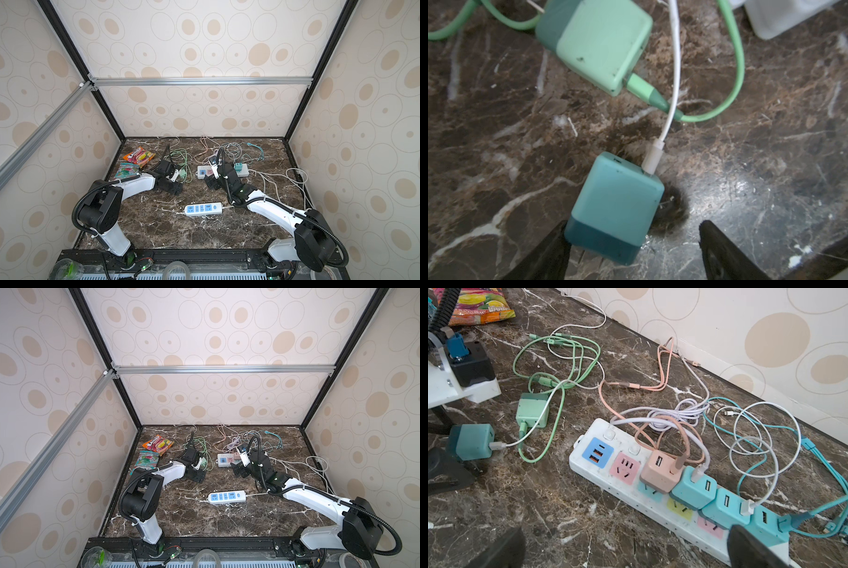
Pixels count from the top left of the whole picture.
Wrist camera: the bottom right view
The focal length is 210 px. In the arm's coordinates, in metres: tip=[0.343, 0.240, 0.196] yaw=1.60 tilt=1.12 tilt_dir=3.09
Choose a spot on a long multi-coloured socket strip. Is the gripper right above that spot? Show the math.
Long multi-coloured socket strip: pixel (598, 428)
Where the gripper would land: (598, 566)
Error right in the picture: about -0.014 m
Error up in the picture: about 0.156 m
Picture right, in the arm's axes = (cos(yaw), sin(yaw)) = (cos(1.60), sin(1.60)) = (-0.029, 1.000)
Picture up, in the arm's axes = (-sin(yaw), cos(yaw)) = (-1.000, -0.029)
Move = error right * picture right + error up * picture up = -0.014 * (-0.029, 1.000) + 0.156 * (-1.000, -0.029) = (-0.156, -0.019) m
Goal = tip + move = (0.343, 0.240) + (-0.156, -0.019) = (0.187, 0.221) m
Length of the move = sqrt((-0.156)^2 + (-0.019)^2) = 0.157 m
Lined up (within 0.02 m)? 0.157 >= 0.02, so no
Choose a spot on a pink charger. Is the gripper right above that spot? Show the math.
Pink charger: pixel (658, 472)
Where the gripper would land: (598, 566)
Error right in the picture: about 0.056 m
Error up in the picture: about 0.078 m
Picture right, in the arm's axes = (cos(yaw), sin(yaw)) = (cos(1.60), sin(1.60)) = (-0.029, 1.000)
Picture up, in the arm's axes = (-sin(yaw), cos(yaw)) = (-1.000, -0.029)
Move = error right * picture right + error up * picture up = 0.056 * (-0.029, 1.000) + 0.078 * (-1.000, -0.029) = (-0.080, 0.054) m
Goal = tip + move = (0.343, 0.240) + (-0.080, 0.054) = (0.263, 0.294) m
Length of the move = sqrt((-0.080)^2 + 0.054^2) = 0.097 m
Lined up (within 0.02 m)? 0.097 >= 0.02, so no
